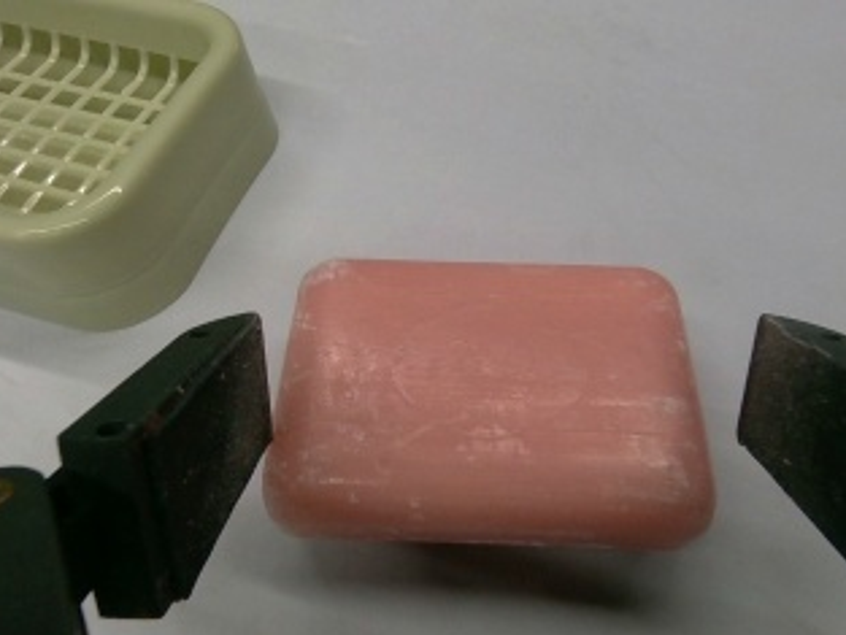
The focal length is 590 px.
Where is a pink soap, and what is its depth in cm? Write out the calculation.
Location: (490, 422)
Edges: (487, 540), (495, 264)
Size in the image = sqrt((495 - 487)**2 + (540 - 264)**2) = 276 px
True size ~ 4.5 cm
Depth = focal length * true size / size in the image = 590 * 4.5 / 276 = 9.6 cm
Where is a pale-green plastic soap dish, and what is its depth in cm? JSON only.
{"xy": [79, 131], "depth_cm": 15.9}
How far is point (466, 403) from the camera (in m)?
0.086
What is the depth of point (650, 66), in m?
0.192
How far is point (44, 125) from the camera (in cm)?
16.0
